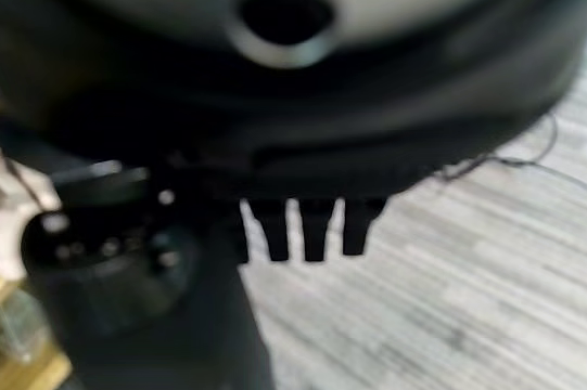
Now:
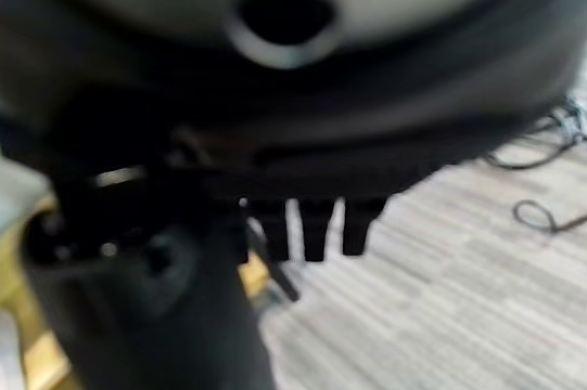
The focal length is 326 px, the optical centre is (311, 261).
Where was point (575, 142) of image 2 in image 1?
hidden
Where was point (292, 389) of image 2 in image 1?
hidden
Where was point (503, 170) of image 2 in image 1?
hidden
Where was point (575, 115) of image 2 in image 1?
hidden
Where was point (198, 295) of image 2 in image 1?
on the gripper
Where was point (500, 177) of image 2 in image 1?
hidden
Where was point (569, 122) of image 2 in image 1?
hidden
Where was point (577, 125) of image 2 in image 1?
hidden
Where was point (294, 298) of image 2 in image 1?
hidden
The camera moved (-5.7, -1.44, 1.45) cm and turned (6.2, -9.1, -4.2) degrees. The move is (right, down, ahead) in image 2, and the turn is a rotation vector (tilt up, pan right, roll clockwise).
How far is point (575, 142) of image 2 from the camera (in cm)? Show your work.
Same point in image 1: hidden, so can't triangulate
Estimated depth: about 63.6 cm
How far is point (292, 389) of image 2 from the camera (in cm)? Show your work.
Same point in image 1: hidden, so can't triangulate
Estimated depth: about 58.8 cm
